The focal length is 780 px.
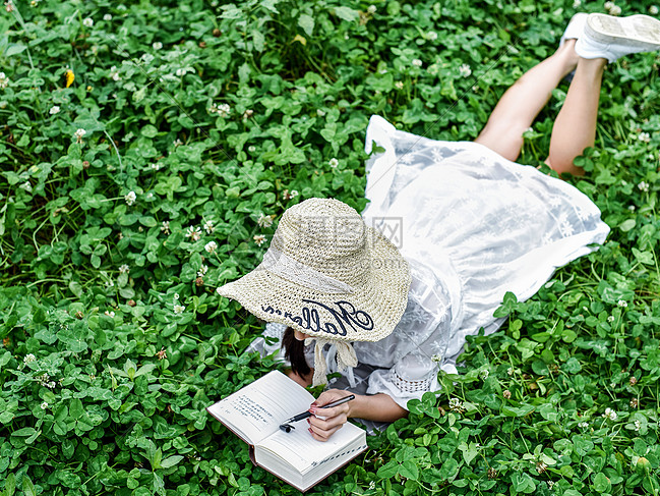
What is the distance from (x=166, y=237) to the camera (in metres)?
3.45

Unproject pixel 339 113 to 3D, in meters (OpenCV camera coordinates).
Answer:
(0.05, -0.68, 3.91)

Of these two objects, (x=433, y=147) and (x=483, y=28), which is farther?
(x=483, y=28)

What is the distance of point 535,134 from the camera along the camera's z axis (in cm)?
388

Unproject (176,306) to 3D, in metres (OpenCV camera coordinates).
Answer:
(-0.62, 0.23, 3.14)

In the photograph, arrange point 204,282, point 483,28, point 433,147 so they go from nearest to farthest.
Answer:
point 204,282 < point 433,147 < point 483,28

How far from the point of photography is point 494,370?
3.13 meters

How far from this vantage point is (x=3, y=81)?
3718 mm

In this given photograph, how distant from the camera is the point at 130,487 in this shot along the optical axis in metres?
2.64

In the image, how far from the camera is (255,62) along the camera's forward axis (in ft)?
13.6

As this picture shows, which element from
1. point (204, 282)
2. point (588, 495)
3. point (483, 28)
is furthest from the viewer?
point (483, 28)

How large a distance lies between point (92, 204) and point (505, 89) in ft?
7.58

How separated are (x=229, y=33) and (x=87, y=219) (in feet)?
4.49

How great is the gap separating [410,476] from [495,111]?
2126 millimetres

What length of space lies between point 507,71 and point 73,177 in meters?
2.43

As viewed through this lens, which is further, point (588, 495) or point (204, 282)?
point (204, 282)

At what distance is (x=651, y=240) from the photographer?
12.1 feet

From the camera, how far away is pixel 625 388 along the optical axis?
313cm

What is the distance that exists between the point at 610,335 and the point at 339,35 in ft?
7.04

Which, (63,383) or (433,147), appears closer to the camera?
(63,383)

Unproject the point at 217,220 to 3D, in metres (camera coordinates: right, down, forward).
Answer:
(-0.51, -0.12, 3.47)

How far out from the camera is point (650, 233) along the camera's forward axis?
3666mm

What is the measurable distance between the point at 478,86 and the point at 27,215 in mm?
2421
